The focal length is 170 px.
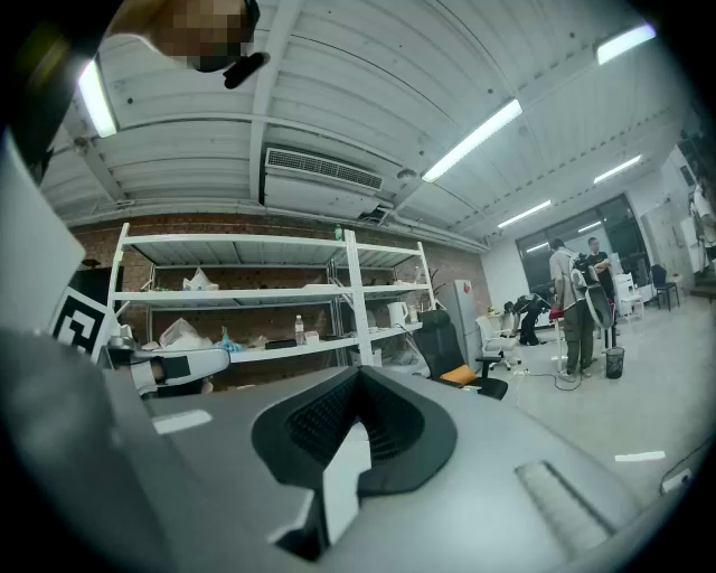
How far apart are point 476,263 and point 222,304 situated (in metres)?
5.188

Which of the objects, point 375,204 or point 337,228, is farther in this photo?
point 375,204

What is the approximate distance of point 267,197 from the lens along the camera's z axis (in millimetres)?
1577

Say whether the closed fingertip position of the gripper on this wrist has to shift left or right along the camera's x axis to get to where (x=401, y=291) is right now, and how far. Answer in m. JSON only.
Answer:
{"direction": "right", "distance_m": 0.530}

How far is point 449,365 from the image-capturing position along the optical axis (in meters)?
1.290

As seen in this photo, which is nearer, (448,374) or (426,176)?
(448,374)

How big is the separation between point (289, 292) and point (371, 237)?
5.625 feet

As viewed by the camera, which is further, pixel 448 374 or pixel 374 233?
pixel 374 233

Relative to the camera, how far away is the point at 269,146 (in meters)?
1.282

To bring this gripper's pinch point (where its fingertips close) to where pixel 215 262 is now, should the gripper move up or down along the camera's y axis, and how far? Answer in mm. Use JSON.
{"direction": "up", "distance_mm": 256}

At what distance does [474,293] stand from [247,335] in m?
4.365

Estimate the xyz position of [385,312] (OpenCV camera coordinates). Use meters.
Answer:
(0.348, 0.406, 2.257)

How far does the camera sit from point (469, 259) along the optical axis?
3840 mm

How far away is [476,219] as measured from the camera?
112.02 inches

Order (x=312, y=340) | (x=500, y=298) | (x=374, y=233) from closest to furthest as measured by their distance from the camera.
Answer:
(x=312, y=340), (x=374, y=233), (x=500, y=298)

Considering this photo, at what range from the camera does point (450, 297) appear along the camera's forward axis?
230.9 centimetres

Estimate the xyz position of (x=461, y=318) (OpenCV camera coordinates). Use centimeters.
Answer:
(143.3, 49.9, 214.4)

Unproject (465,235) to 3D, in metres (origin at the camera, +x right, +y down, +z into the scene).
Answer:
(2.563, -1.148, 3.606)

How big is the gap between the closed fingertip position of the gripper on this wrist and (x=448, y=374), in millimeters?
1515

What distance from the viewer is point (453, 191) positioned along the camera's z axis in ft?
7.308

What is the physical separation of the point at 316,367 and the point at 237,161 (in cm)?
236.4

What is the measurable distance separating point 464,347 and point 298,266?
2461 millimetres

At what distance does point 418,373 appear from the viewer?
1.651m

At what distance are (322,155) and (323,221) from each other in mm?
806

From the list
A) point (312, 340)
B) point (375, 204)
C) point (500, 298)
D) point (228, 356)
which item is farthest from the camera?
point (500, 298)

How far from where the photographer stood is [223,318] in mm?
1366

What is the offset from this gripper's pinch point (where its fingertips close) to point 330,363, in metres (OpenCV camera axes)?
(-0.315, 0.831, 1.634)
